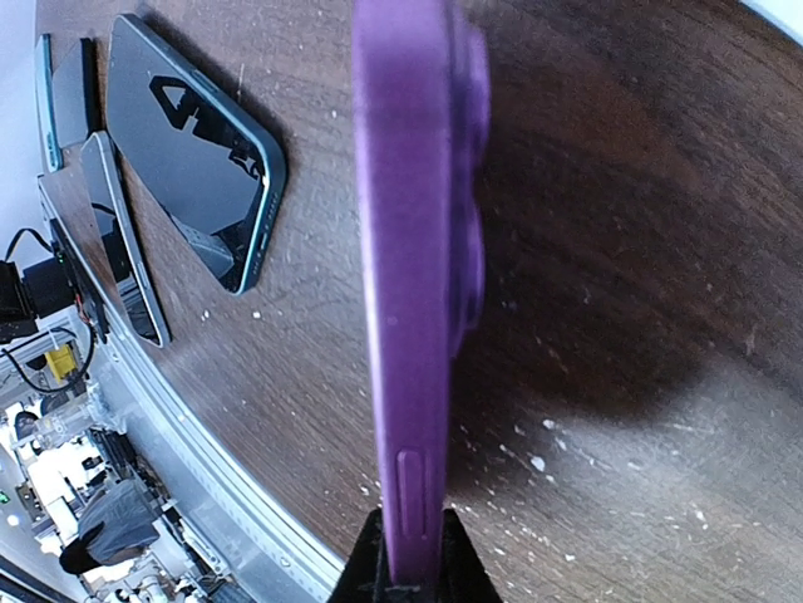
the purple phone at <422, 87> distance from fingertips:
9.3 cm.
